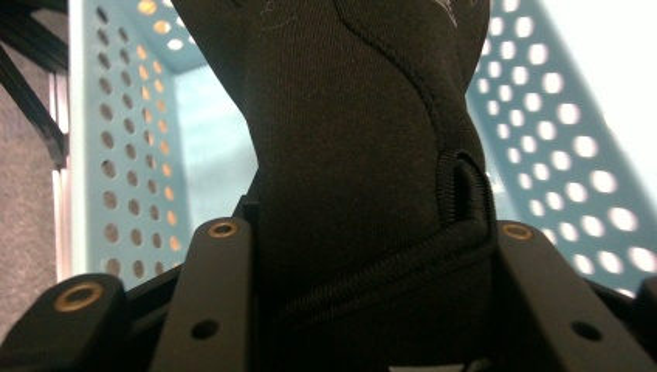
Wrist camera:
Query: From where this photo was taken, how far away is the glove @ (349, 155)?
Result: 0.070 meters.
Query: Depth to point (451, 259), please.
Result: 0.065 meters.
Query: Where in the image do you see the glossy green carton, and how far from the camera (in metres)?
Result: I don't see any glossy green carton in this image.
Query: From the camera, how far is point (546, 223)?
Result: 0.170 meters.
